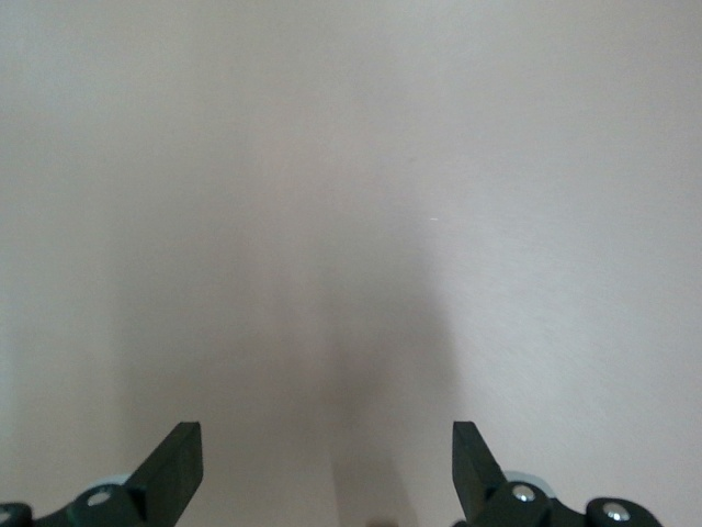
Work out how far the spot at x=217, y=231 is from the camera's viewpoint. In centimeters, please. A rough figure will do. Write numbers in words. Thirty-one centimetres
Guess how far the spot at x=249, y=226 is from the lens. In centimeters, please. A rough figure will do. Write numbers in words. Thirty-one centimetres
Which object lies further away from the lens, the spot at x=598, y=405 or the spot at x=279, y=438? The spot at x=279, y=438
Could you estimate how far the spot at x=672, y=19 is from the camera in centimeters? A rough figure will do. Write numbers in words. Twenty-six centimetres
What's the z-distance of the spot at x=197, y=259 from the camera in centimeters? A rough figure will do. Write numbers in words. Thirty-one centimetres
